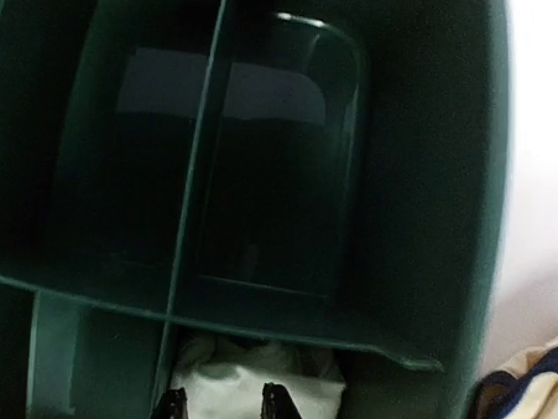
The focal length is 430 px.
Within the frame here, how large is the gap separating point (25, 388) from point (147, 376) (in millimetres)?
53

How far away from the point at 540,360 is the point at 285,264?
0.111 meters

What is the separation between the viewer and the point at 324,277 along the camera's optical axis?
0.162 meters

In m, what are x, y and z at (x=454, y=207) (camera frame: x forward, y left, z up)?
(0.097, -0.042, 0.000)

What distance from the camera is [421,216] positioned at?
0.113 meters

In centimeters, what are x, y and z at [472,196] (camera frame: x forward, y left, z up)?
(9.1, -4.4, 0.3)

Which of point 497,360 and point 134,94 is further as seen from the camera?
point 497,360

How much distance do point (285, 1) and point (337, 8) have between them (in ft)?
0.068

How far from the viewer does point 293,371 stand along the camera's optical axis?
11.9 centimetres

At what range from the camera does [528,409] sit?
0.153 meters

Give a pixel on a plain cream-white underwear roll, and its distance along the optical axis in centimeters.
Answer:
(248,388), 11.3 centimeters

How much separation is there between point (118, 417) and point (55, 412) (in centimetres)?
2.8

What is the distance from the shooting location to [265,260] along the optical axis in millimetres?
159

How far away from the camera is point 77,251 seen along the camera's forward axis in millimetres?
149

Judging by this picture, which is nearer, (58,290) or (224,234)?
(58,290)

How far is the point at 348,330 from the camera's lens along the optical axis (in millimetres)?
107

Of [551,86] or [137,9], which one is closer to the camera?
[137,9]

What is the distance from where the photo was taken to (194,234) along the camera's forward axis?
150 mm

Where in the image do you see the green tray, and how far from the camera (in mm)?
(458, 78), 100 mm
